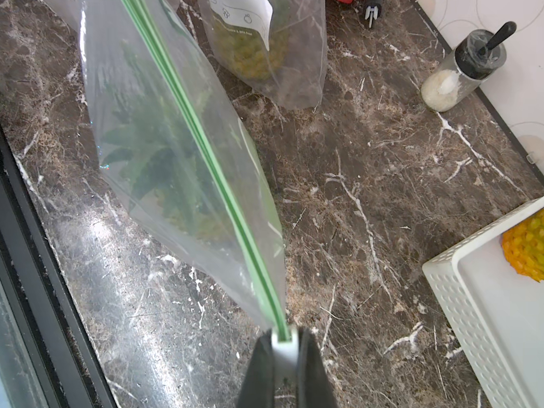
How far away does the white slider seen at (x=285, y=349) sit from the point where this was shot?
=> Somewhere near 8.6 cm.
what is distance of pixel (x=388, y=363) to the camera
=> Looks like 37.8 cm.
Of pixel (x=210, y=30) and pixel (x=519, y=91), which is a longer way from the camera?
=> Pixel (x=519, y=91), by depth.
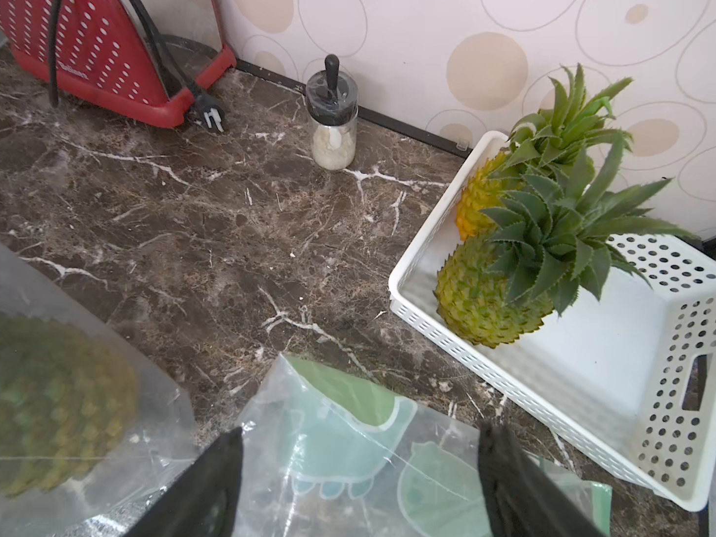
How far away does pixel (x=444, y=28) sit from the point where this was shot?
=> Somewhere near 41.1 cm.
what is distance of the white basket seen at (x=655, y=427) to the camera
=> Looks like 36.7 cm.
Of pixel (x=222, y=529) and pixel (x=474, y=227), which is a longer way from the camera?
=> Pixel (x=474, y=227), by depth.
